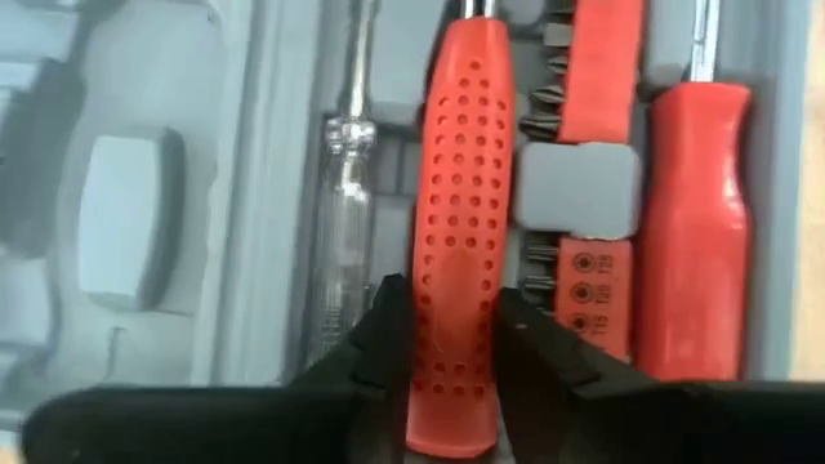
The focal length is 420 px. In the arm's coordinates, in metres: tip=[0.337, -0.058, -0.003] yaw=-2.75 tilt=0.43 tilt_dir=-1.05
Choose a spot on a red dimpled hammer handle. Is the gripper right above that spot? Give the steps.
Red dimpled hammer handle: at (458, 219)
Where the gripper would land: (454, 308)
Gap right in the picture ≈ 0.001 m
Gap up in the picture ≈ 0.022 m
Picture right, in the arm's axes = (cos(yaw), sin(yaw)) = (cos(-2.75), sin(-2.75)) = (-0.924, -0.382)
Picture up, in the arm's axes = (-sin(yaw), cos(yaw)) = (0.382, -0.924)
Move = gap right * picture right + gap up * picture up = 0.001 * (-0.924, -0.382) + 0.022 * (0.382, -0.924) = (0.007, -0.021) m
Goal = tip + move = (0.337, -0.058) + (0.007, -0.021) = (0.344, -0.079) m
Distance to move = sqrt(0.007^2 + (-0.021)^2) = 0.022 m
Lined up (within 0.02 m)? 0.022 >= 0.02, so no
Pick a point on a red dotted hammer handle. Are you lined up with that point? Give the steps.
Red dotted hammer handle: at (460, 245)
Where the gripper would land: (454, 308)
Gap right in the picture ≈ 0.001 m
Gap up in the picture ≈ 0.016 m
Picture right, in the arm's axes = (cos(yaw), sin(yaw)) = (cos(-2.75), sin(-2.75)) = (-0.924, -0.382)
Picture up, in the arm's axes = (-sin(yaw), cos(yaw)) = (0.382, -0.924)
Move = gap right * picture right + gap up * picture up = 0.001 * (-0.924, -0.382) + 0.016 * (0.382, -0.924) = (0.005, -0.015) m
Goal = tip + move = (0.337, -0.058) + (0.005, -0.015) = (0.342, -0.073) m
Distance to move = sqrt(0.005^2 + (-0.015)^2) = 0.016 m
Lined up (within 0.02 m)? 0.016 < 0.02, so yes
